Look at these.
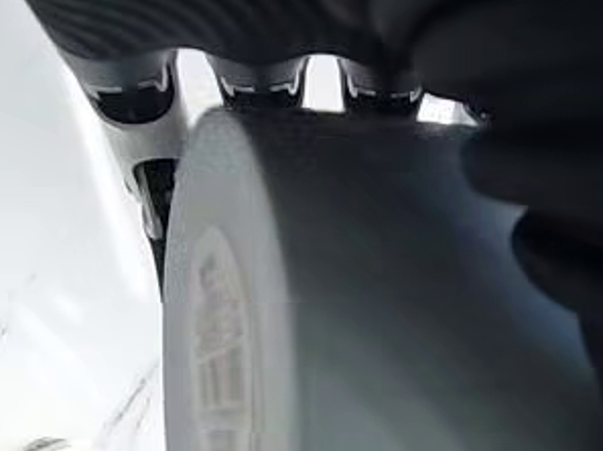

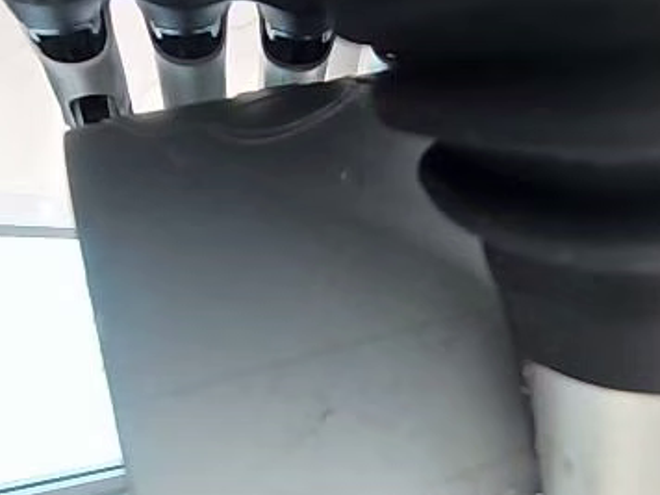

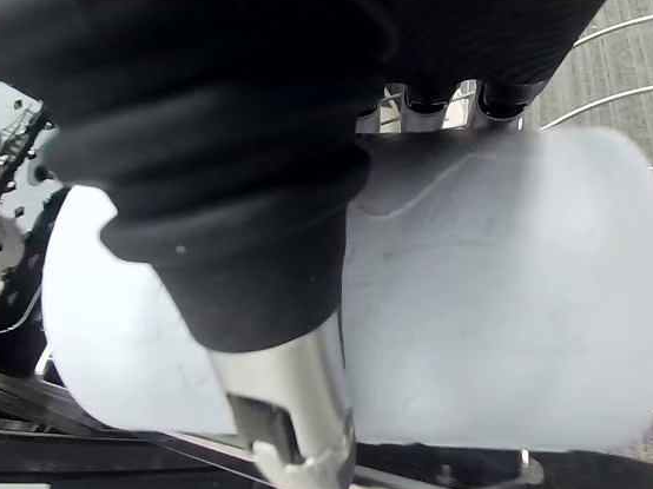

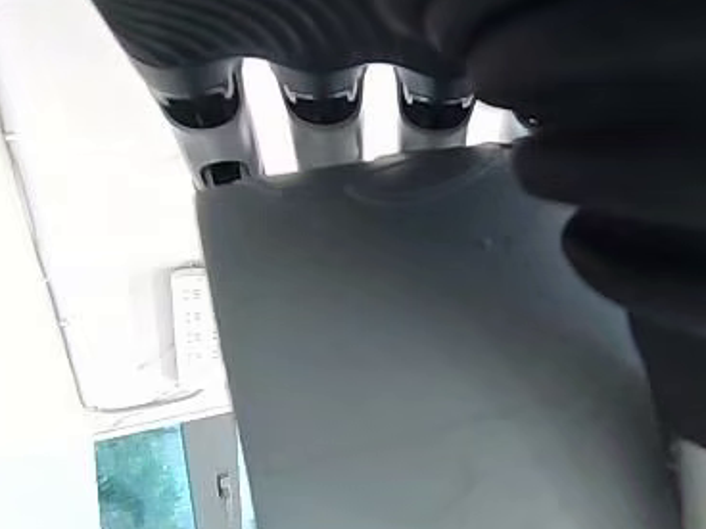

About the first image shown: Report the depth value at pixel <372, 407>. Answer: about 7.5 cm
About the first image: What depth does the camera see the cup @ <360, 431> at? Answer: about 7.4 cm
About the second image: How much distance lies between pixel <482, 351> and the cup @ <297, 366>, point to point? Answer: about 2.8 cm
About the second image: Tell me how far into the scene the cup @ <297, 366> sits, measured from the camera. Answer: about 8.0 cm
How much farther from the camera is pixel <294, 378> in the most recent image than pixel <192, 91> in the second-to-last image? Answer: 4.5 cm
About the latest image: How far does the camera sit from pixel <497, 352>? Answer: about 8.7 cm
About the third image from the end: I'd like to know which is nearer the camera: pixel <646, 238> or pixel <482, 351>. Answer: pixel <646, 238>
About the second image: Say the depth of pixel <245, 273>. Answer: about 8.2 cm
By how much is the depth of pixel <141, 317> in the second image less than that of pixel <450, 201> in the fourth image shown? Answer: 2.1 cm
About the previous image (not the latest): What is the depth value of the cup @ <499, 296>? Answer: about 8.3 cm
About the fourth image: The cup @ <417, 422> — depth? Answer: about 8.4 cm
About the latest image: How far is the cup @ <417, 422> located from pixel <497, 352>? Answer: about 1.7 cm
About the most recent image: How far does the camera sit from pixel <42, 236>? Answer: about 78.8 cm
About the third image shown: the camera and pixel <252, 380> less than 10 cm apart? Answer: yes
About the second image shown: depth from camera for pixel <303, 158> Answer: about 8.8 cm
